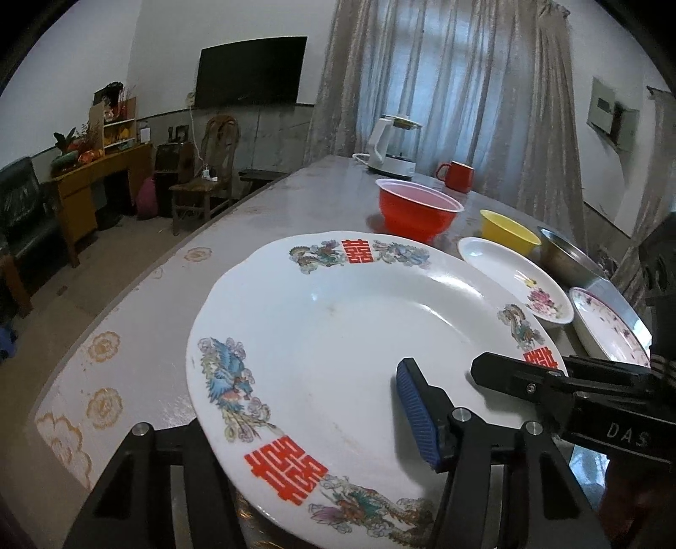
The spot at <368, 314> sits 0.16 m from the camera.
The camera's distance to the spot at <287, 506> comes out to 0.05 m.
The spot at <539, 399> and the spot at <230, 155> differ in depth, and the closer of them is the spot at <539, 399>.
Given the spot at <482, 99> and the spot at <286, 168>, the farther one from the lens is the spot at <286, 168>.
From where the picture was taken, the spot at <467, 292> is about 0.16 m away.
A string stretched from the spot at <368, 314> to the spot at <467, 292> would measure 0.07 m.
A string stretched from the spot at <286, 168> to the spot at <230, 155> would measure 0.52 m.
